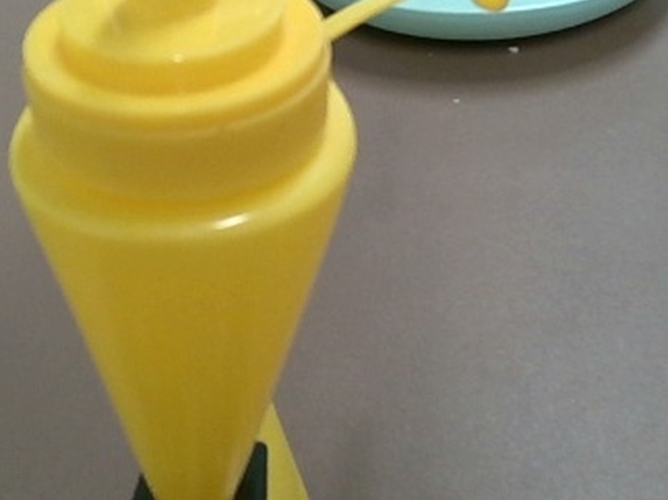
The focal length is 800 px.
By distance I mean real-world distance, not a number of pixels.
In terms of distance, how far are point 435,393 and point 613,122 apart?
13.4 centimetres

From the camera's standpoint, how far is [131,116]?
0.258 feet

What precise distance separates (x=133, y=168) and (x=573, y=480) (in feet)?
0.540

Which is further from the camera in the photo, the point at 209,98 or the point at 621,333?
the point at 621,333

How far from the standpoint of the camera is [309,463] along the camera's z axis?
8.46 inches

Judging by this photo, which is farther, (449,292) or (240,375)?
(449,292)

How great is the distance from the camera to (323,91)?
3.50 inches

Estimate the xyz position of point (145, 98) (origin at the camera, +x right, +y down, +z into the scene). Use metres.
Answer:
(-0.019, -0.016, 0.080)

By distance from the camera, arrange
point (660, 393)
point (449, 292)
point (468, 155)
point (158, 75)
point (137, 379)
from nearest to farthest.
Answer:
point (158, 75), point (137, 379), point (660, 393), point (449, 292), point (468, 155)

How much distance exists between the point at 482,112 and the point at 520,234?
6.4 cm

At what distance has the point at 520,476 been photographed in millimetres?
211

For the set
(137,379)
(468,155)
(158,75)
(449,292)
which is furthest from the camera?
(468,155)

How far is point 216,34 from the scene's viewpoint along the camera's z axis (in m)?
0.082

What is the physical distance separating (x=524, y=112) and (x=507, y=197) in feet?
0.154

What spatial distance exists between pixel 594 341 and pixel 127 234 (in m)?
0.182

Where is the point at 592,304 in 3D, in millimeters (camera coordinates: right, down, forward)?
(76, 16, 245)

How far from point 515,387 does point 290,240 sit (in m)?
0.150

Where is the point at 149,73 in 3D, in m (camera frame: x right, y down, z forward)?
(-0.019, -0.018, 0.079)

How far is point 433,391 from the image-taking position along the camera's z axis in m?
0.228

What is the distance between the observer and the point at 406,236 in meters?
0.268

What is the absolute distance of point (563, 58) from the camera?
1.070ft

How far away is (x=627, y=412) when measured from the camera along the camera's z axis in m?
0.221

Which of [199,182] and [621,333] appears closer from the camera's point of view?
[199,182]
